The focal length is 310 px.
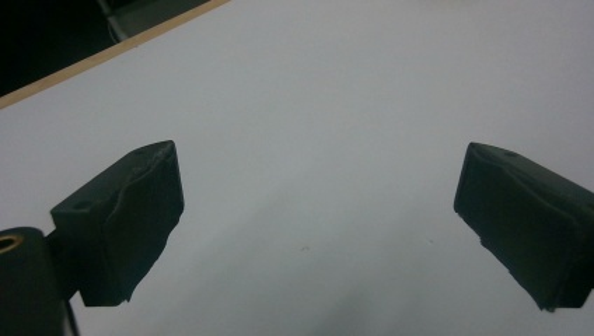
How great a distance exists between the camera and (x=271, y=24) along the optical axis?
0.359m

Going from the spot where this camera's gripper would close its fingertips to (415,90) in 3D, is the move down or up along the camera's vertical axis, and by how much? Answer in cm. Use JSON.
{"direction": "up", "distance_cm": 5.5}

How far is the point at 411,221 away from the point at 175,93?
23.9cm

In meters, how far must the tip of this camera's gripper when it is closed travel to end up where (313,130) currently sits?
0.115

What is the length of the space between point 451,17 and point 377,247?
26.4 cm

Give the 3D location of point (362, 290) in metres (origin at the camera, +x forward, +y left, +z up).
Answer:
(0.143, -0.031, -0.058)

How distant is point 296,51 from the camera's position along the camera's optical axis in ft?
0.999

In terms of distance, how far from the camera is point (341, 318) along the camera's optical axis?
0.449 feet

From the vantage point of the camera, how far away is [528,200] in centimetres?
6.9

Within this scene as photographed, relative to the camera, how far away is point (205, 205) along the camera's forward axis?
19.2cm

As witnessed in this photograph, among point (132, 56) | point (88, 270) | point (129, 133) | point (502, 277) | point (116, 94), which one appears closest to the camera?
point (88, 270)

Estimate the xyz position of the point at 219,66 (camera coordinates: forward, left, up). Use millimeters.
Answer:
(309, 79, 104)

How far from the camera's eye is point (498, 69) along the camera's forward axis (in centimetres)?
23.3

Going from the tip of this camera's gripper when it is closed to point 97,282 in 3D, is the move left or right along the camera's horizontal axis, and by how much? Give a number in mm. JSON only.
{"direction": "left", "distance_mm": 47}

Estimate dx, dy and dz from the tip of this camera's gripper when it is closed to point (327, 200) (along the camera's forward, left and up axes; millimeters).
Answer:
(70, -13, -24)

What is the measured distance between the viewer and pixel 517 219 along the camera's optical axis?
0.239ft

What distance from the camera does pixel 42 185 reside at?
0.761 feet

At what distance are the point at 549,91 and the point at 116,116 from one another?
13.67 inches

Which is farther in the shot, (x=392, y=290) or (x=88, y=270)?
(x=392, y=290)

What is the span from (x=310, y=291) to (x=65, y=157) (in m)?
0.235

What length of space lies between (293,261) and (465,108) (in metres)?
0.158

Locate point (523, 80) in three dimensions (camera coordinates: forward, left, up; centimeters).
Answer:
(22.0, -16.5, 6.4)

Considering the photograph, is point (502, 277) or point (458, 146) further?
point (458, 146)

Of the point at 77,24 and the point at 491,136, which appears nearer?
the point at 491,136

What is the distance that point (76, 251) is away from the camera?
6.1cm

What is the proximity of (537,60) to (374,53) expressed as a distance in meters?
0.124

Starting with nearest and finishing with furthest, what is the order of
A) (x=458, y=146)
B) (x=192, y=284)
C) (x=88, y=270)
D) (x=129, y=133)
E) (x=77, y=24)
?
(x=88, y=270), (x=192, y=284), (x=458, y=146), (x=129, y=133), (x=77, y=24)
